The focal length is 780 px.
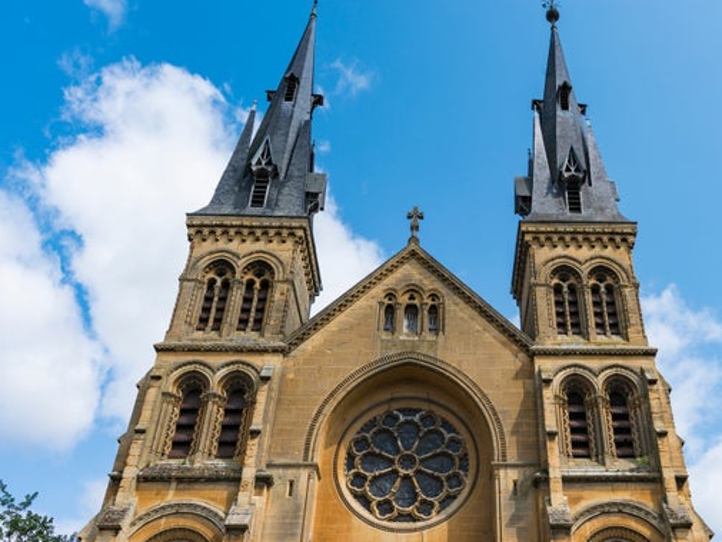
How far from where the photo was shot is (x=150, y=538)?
18489 millimetres

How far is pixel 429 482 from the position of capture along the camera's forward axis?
2001 cm

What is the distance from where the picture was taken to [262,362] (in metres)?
21.4

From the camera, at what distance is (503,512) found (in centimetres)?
1836

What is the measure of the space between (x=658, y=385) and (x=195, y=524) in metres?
12.1

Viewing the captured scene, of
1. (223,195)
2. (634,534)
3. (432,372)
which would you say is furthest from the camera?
(223,195)

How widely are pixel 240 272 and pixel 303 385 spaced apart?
4.49m

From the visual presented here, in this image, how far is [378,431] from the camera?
2090 centimetres

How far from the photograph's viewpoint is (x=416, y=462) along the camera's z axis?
66.6ft

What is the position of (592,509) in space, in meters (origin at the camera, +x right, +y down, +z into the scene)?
(5.43, 5.60, 18.01)

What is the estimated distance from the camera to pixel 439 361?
21.1 meters

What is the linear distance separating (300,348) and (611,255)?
979cm

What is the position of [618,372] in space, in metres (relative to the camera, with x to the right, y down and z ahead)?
(6.92, 2.74, 20.57)

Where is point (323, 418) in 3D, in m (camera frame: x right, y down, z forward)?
(-0.94, 3.79, 20.27)

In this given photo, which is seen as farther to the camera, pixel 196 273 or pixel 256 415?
pixel 196 273

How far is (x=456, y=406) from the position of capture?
2109 cm

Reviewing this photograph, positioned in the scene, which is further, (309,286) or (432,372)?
(309,286)

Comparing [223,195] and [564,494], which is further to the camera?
[223,195]

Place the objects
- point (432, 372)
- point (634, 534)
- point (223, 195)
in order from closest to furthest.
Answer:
1. point (634, 534)
2. point (432, 372)
3. point (223, 195)

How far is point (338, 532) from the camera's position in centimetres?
1923

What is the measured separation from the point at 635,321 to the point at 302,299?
10.5 metres

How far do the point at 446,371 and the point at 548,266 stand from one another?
16.4ft

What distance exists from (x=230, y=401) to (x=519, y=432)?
7.66 metres
